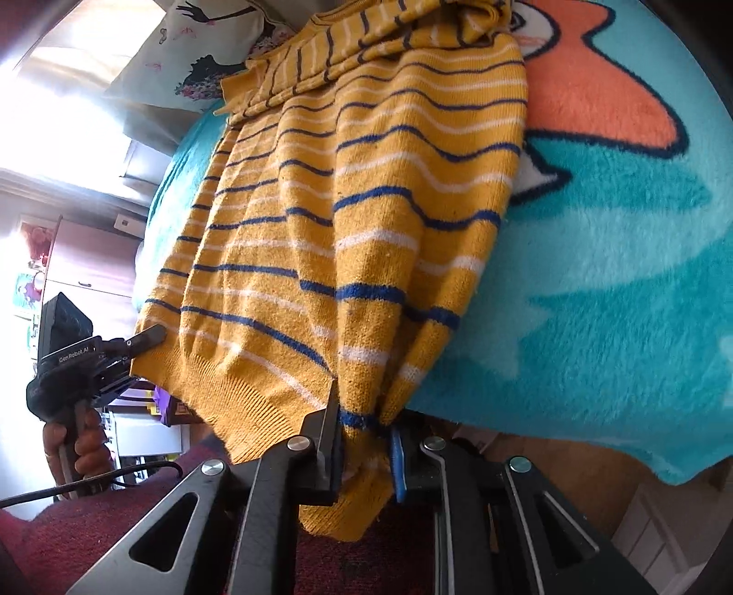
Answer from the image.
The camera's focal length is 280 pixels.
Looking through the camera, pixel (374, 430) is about 9.3 centimetres away.
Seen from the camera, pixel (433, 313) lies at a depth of 9.6 centimetres.
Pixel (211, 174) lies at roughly 25.2 centimetres from the camera.
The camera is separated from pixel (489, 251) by 9.3 centimetres.
